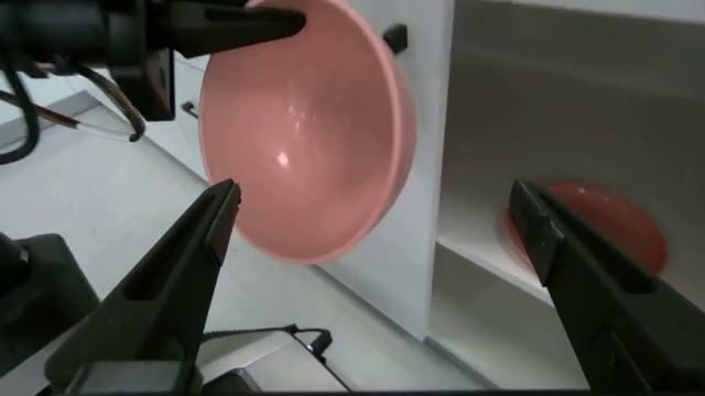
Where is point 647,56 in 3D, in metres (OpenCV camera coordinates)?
(0.484, -0.237, 0.593)

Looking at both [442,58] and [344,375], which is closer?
[442,58]

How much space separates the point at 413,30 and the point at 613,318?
0.250 m

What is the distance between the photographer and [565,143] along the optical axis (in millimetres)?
560

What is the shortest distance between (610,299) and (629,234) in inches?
18.14

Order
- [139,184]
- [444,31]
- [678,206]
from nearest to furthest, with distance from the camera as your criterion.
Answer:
1. [444,31]
2. [678,206]
3. [139,184]

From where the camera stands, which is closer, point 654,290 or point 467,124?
point 654,290

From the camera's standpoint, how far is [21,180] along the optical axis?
1484 mm

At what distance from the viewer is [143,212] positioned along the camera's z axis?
1229 mm

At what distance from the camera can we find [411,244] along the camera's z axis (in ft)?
1.527

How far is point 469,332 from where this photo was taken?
26.26 inches

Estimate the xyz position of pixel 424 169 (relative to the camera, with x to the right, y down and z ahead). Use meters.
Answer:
(0.071, -0.030, 0.358)

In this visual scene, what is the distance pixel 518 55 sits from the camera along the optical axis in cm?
72.0

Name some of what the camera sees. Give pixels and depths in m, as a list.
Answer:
- red plate (618,224): 0.452 m

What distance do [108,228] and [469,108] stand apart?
1.206 m

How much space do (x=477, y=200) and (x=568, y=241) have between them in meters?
0.434

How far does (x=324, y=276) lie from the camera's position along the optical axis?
36.70 inches

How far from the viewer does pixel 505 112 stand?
0.625 m
